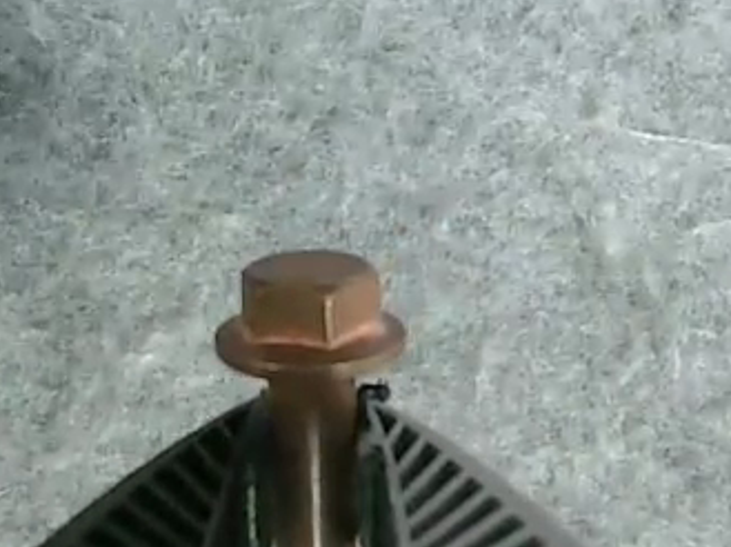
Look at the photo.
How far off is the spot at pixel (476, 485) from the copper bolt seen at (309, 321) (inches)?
~1.1 inches.
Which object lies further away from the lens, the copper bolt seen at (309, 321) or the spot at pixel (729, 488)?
The spot at pixel (729, 488).
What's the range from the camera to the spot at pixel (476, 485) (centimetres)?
~10.9 centimetres.
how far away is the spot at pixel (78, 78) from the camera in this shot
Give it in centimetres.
~21.9 centimetres.
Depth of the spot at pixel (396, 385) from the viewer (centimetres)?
~22.8 centimetres.
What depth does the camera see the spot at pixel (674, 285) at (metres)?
~0.250 metres.
